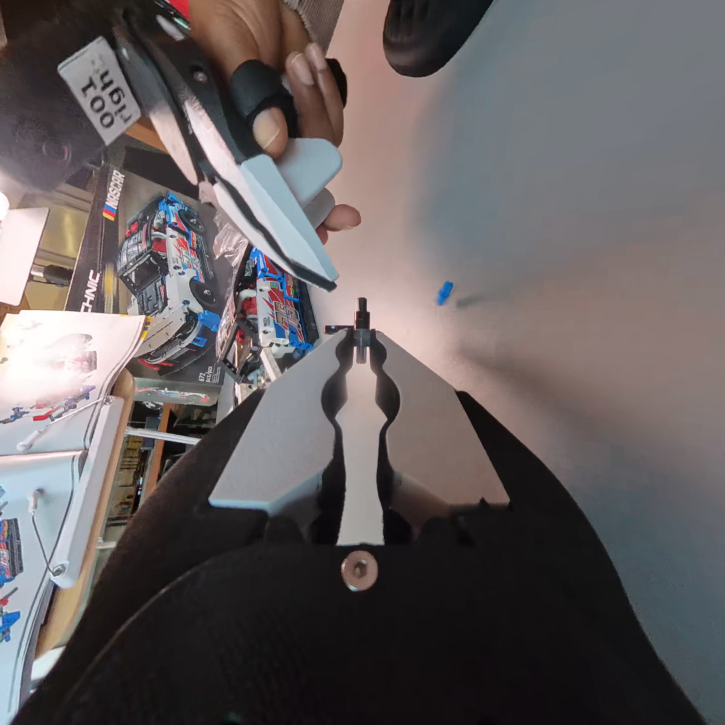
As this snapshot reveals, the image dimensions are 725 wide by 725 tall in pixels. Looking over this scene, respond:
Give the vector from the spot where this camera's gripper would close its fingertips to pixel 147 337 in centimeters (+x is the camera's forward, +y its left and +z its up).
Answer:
(40.9, 39.8, 3.3)

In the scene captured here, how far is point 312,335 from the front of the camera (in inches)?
11.31

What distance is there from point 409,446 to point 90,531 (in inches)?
17.66

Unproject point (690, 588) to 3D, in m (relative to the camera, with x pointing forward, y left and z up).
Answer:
(0.078, -0.084, -0.058)

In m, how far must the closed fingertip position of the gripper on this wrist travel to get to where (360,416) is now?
0.079

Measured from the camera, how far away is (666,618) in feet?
0.265

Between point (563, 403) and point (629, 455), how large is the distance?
2.4 cm

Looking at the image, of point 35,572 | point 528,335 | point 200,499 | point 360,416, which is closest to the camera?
point 200,499

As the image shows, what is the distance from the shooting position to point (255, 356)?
29.2cm

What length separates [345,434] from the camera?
224 millimetres

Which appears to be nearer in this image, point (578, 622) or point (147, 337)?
point (578, 622)

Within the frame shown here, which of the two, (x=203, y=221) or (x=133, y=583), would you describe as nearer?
(x=133, y=583)

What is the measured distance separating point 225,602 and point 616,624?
61mm

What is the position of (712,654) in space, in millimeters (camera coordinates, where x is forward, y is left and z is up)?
(74, -85, -71)

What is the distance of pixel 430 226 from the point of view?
18.6cm

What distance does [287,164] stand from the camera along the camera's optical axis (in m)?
0.157

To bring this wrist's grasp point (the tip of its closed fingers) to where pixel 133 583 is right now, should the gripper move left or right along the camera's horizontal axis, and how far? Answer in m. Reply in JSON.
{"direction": "left", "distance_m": 0.039}

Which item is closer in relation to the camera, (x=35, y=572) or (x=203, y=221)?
(x=35, y=572)

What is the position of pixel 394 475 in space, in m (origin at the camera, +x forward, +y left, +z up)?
(0.070, -0.007, -0.026)

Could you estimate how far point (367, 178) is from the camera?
26.4 centimetres

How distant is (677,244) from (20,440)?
582 millimetres

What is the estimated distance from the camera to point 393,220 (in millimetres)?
221

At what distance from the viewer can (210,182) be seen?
186mm

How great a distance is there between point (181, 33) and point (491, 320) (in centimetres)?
20.1

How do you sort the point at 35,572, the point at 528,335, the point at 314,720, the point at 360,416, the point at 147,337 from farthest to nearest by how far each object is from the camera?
1. the point at 147,337
2. the point at 35,572
3. the point at 360,416
4. the point at 528,335
5. the point at 314,720

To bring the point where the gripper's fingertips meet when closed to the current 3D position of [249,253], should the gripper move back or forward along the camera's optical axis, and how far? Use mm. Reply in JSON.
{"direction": "forward", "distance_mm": 231}

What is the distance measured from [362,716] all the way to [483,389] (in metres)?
0.119
